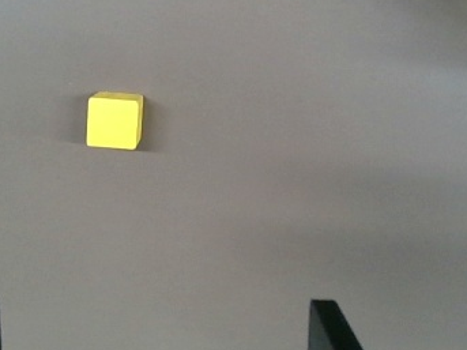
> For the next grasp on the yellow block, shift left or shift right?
left
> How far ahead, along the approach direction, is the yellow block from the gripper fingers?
35.4 cm
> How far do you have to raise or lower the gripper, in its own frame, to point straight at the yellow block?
2.7 cm up
